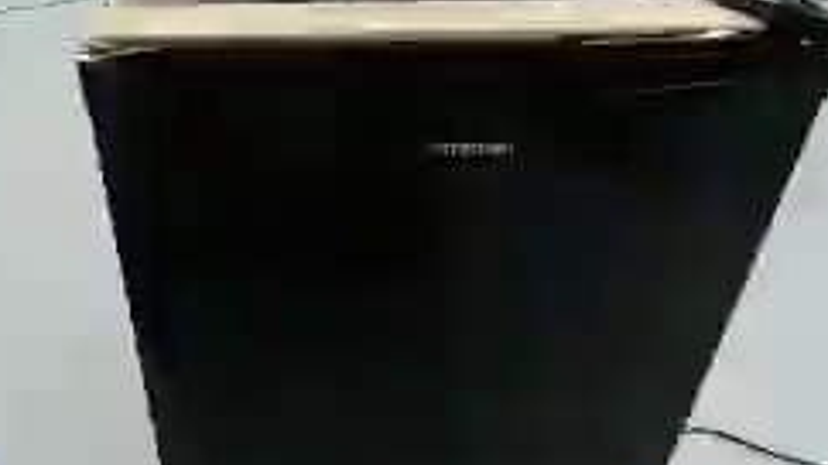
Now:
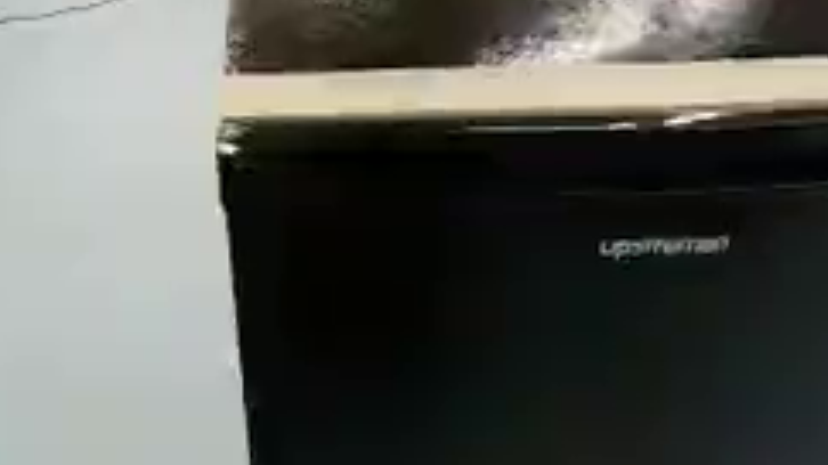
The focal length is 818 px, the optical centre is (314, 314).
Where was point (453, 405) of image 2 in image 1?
[305, 300]
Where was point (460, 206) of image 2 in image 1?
[283, 114]
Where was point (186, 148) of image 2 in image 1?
hidden
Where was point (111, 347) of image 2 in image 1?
[84, 306]
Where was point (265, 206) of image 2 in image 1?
[122, 112]
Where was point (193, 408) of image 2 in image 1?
hidden
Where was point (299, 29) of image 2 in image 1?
out of view
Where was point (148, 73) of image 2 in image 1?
hidden
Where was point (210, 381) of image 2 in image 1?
hidden
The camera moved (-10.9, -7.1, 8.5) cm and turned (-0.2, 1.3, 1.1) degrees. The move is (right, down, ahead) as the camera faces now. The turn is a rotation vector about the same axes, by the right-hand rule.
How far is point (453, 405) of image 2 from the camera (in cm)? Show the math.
Match in image 1: (305, 300)
Lens distortion: small
Without the rotation = (305, 300) rotated by (0.2, -1.3, -1.1) degrees = (286, 297)
Parallax in x = 286 - 453 = -167 px
Pixels from centre = 286 - 314 = -28 px
Depth = (focal length × move right - pixels from centre × move ahead) / parallax = (818 × (-10.9) - (-28) × 8.5) / (-167) = (-8916.2 - (-238)) / (-167) = -8678.2 / (-167) = 52.0 cm
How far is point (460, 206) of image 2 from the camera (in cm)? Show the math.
Match in image 1: (283, 114)
Lens distortion: small
Without the rotation = (283, 114) rotated by (0.2, -1.3, -1.1) degrees = (260, 112)
Parallax in x = 260 - 460 = -200 px
Pixels from centre = 260 - 314 = -54 px
Depth = (focal length × move right - pixels from centre × move ahead) / parallax = (818 × (-10.9) - (-54) × 8.5) / (-200) = (-8916.2 - (-459)) / (-200) = -8457.2 / (-200) = 42.3 cm
